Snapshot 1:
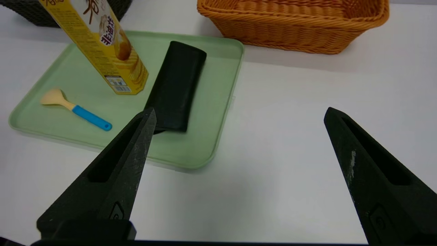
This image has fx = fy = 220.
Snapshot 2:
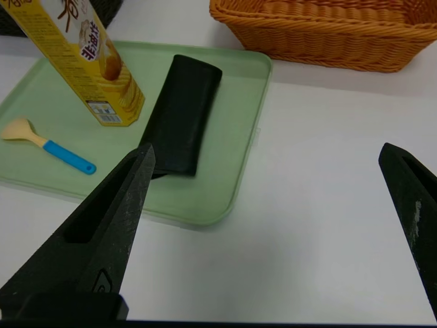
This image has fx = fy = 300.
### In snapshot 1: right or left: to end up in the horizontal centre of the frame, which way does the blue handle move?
right

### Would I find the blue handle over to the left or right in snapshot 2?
left

